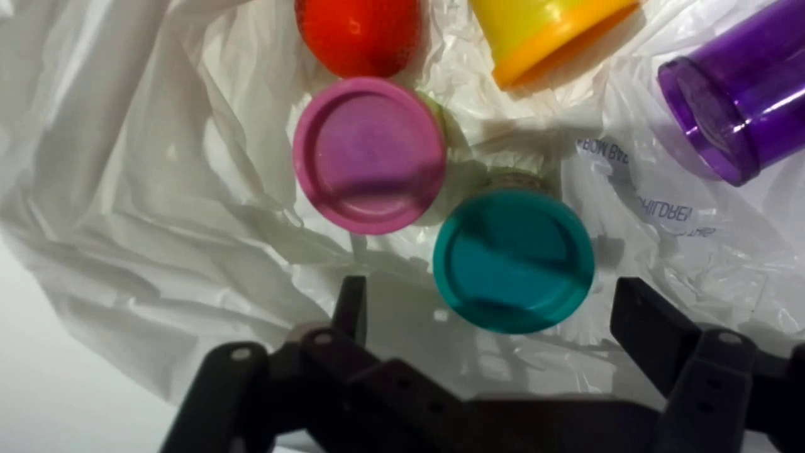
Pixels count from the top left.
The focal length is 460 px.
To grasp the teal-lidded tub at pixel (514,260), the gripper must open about 50 millimetres.
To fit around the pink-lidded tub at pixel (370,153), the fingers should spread 50 millimetres.
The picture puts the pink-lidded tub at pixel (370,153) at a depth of 151 millimetres.
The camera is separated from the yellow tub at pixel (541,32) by 131 millimetres.
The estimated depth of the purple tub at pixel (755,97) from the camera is 129 millimetres.
